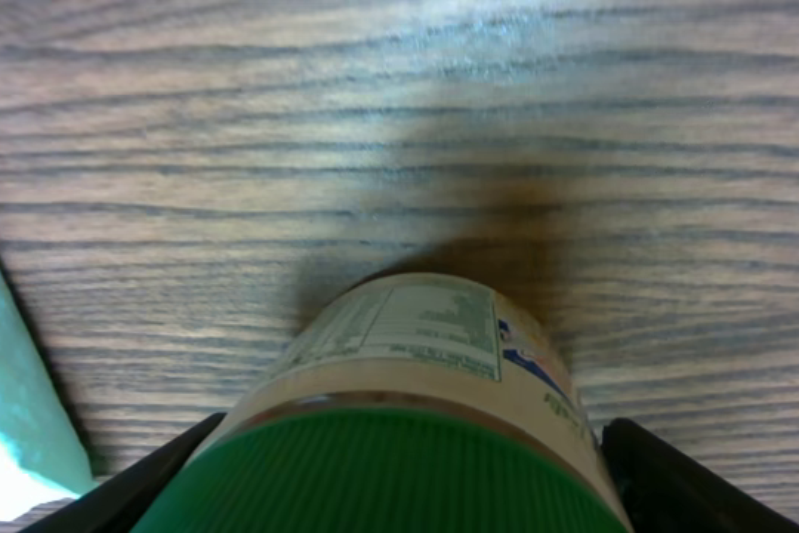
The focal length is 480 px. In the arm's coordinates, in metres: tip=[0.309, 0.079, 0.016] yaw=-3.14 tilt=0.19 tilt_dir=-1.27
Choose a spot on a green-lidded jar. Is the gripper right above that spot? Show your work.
Green-lidded jar: pixel (409, 428)
Where the gripper would land: (431, 383)
Error right in the picture: about 0.000 m
Error up in the picture: about 0.023 m (as if seen from straight overhead; perspective puts the point's pixel below the landing spot)
Picture right, in the arm's axes = (cos(yaw), sin(yaw)) = (cos(-3.14), sin(-3.14)) = (-1.000, -0.002)
Picture up, in the arm's axes = (-sin(yaw), cos(yaw)) = (0.002, -1.000)
Move = error right * picture right + error up * picture up = 0.000 * (-1.000, -0.002) + 0.023 * (0.002, -1.000) = (0.000, -0.023) m
Goal = tip + move = (0.309, 0.079) + (0.000, -0.023) = (0.309, 0.056) m
Length of the move = sqrt(0.000^2 + (-0.023)^2) = 0.023 m
Lined up (within 0.02 m)? 0.023 >= 0.02, so no
